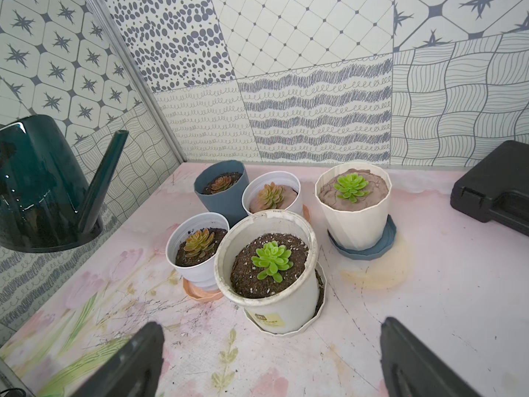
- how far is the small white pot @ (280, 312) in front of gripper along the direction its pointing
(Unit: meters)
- 0.187 m
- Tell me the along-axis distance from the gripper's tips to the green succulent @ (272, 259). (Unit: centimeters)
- 24.2 cm
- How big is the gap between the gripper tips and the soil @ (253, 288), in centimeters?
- 30.6 cm
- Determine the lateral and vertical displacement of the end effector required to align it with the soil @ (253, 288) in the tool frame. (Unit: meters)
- left 0.026 m, down 0.212 m
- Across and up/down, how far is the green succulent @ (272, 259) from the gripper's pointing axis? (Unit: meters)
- right 0.005 m, down 0.177 m
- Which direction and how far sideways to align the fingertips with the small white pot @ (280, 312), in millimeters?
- right 15 mm
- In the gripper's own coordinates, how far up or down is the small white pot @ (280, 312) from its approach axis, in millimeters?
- down 223 mm
